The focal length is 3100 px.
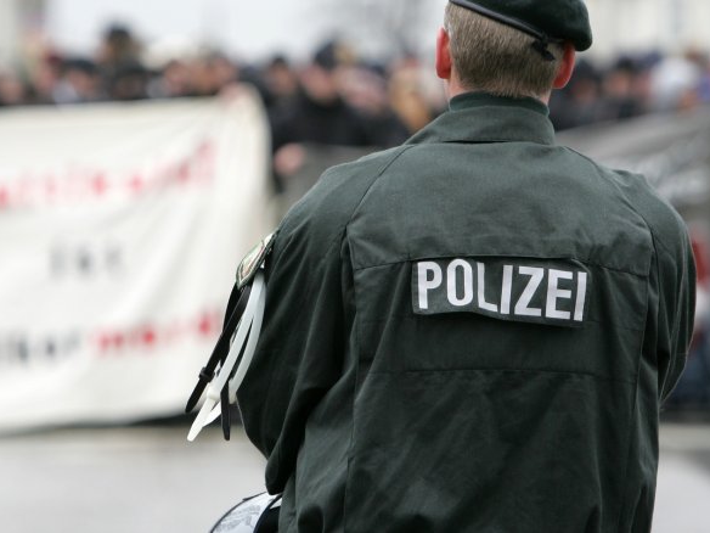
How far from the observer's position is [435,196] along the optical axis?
4979 millimetres

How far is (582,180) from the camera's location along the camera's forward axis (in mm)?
5050

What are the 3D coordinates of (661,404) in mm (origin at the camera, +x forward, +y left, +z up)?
(5347, -528, -237)

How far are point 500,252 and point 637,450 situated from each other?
1.34 ft

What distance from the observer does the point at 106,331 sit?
57.6 feet

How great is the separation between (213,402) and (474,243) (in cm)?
69

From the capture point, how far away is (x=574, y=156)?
5.17m

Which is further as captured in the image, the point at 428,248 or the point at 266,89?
the point at 266,89

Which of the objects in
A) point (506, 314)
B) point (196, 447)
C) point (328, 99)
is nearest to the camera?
point (506, 314)

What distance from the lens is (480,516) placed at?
4.87 m

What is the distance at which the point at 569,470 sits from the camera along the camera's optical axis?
4.90m

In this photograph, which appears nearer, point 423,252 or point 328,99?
point 423,252

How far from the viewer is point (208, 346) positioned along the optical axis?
17.7 metres

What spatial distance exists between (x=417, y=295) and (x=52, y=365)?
12.7 metres

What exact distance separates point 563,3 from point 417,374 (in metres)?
0.67

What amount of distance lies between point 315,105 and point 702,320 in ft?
10.5

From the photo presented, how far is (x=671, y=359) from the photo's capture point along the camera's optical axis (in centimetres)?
531

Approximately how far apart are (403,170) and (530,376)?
1.36ft

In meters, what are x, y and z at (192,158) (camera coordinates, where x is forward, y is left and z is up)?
(17.88, 0.94, 0.62)

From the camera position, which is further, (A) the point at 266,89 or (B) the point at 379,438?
(A) the point at 266,89

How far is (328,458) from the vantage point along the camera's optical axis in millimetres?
4983

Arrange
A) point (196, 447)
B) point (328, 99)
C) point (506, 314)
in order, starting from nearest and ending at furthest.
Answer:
point (506, 314) < point (196, 447) < point (328, 99)

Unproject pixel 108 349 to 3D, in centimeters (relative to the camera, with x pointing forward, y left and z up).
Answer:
(1753, 139, -47)
